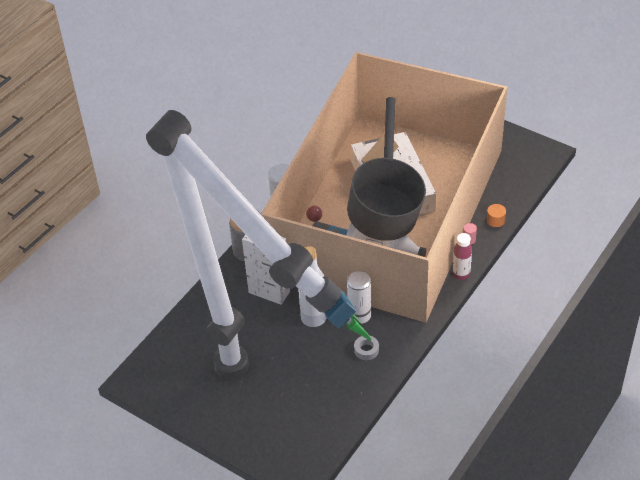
lens-to-pixel column 375, row 267 distance: 2.83 metres
the pot located at column 386, row 191 to the cylinder located at column 496, row 215 dist: 0.30 metres
depth of the pot located at column 386, row 191: 2.96 metres
